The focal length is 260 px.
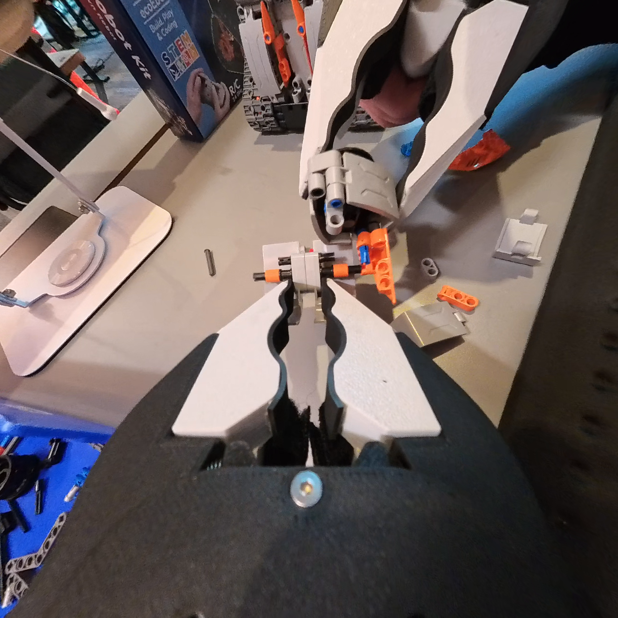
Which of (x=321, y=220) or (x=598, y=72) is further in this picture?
(x=598, y=72)

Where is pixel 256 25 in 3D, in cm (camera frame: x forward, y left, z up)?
(22.1, 4.5, 24.1)

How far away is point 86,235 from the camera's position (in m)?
0.326

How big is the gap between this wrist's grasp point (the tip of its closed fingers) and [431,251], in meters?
0.107

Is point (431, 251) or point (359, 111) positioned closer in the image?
point (431, 251)

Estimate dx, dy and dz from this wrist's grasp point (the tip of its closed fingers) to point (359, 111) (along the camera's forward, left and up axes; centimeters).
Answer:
(10.0, -4.9, 17.6)

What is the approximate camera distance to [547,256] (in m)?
0.172

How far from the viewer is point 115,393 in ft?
0.732

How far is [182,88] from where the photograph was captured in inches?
12.06

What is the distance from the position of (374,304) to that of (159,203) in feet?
0.978

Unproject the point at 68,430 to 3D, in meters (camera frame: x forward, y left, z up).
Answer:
(0.116, 0.108, -0.054)

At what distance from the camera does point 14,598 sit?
0.559 feet

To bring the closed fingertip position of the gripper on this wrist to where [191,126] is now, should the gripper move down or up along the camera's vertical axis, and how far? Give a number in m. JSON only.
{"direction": "up", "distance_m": 0.221}

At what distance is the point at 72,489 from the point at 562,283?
354mm

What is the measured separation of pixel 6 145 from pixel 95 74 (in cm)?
304.9

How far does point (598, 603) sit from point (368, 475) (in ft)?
0.434

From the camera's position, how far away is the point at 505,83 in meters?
0.113

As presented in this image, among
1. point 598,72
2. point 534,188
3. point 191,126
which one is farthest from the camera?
point 191,126

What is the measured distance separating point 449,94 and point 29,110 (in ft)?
5.001

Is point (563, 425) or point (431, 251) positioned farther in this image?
point (431, 251)

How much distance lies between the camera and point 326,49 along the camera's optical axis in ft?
0.392

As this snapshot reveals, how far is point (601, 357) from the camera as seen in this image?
0.127 meters

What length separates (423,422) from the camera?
65 mm

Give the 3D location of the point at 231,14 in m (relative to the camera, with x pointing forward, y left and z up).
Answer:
(0.319, 0.095, 0.363)

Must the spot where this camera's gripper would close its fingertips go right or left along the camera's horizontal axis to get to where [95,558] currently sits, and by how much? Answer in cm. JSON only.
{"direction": "left", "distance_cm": 3.4}

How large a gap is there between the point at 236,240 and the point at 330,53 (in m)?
0.169

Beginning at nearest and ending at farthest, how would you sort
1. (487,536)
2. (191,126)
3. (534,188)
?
(487,536) → (534,188) → (191,126)
